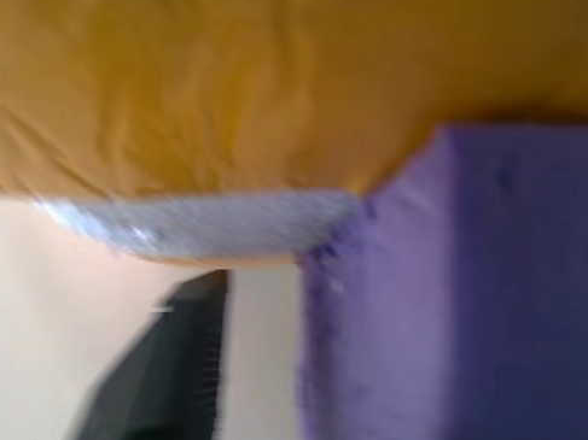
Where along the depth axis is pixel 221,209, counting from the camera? 7.1 centimeters
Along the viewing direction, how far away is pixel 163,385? 6.5 centimeters
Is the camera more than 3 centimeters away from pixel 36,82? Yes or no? Yes
